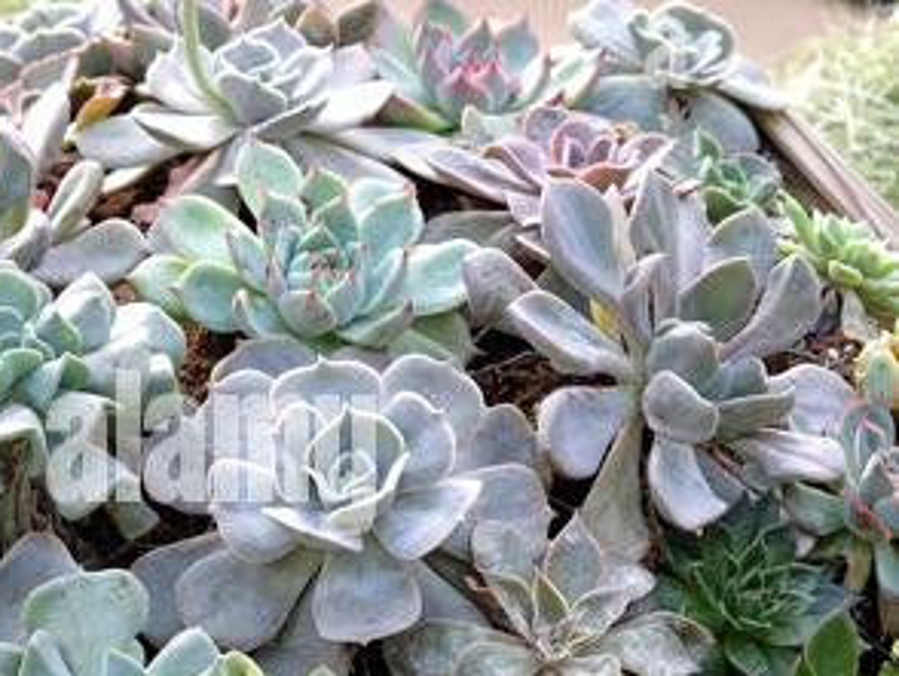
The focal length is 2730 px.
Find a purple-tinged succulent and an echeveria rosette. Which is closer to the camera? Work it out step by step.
Purple-tinged succulent: pixel (545, 160), depth ≈ 110.0 cm
Echeveria rosette: pixel (331, 500), depth ≈ 95.8 cm
Depths: 95.8 < 110.0
Answer: echeveria rosette
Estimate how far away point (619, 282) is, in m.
1.022
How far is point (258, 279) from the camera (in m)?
1.042
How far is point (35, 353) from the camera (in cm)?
97.8
